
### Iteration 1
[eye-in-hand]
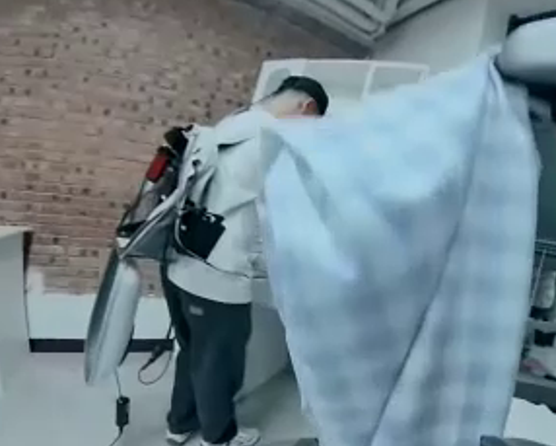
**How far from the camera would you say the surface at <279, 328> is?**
5.6 ft

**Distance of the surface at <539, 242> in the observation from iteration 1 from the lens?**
3.3 ft

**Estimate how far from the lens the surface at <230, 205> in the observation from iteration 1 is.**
2.9 ft


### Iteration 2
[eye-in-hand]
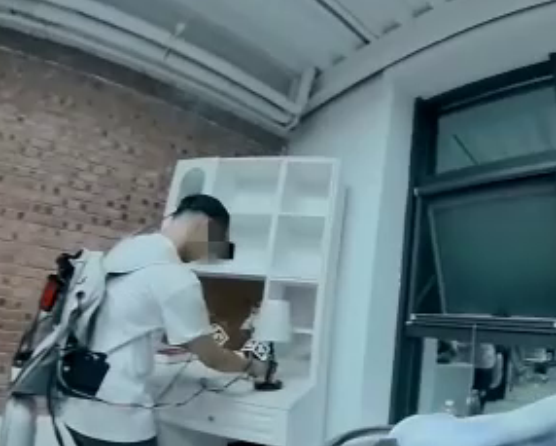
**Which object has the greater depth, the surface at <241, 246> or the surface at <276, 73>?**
the surface at <276, 73>

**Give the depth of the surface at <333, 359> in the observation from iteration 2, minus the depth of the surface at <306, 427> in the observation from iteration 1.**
0.8 ft

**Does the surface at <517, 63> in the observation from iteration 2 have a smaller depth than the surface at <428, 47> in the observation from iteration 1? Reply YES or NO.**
YES

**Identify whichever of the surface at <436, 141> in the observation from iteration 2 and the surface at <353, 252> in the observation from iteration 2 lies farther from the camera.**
the surface at <436, 141> in the observation from iteration 2

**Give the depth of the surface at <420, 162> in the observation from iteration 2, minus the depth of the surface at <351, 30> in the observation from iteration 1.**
-1.4 ft

